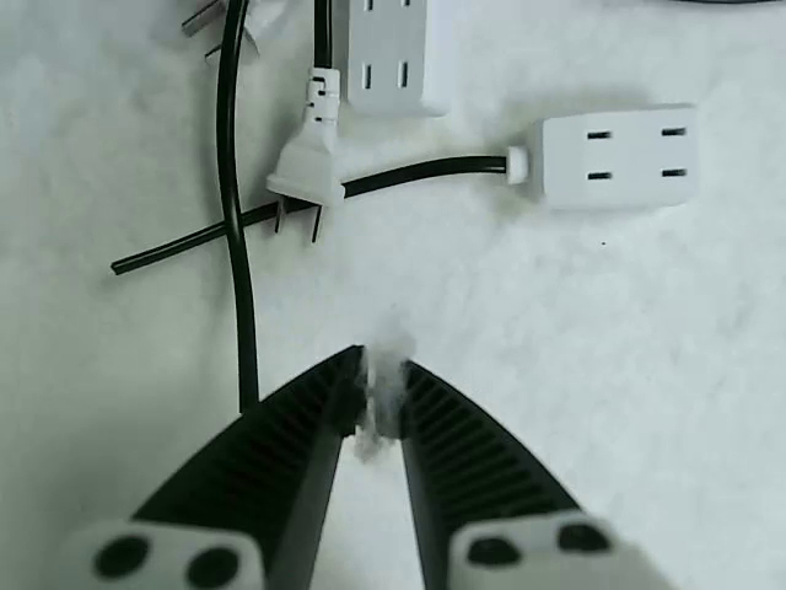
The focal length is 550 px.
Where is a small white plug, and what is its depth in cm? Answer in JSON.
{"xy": [307, 177], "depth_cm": 16.7}
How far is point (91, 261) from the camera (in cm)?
18.6
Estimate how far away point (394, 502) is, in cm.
19.1
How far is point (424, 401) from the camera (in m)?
0.12
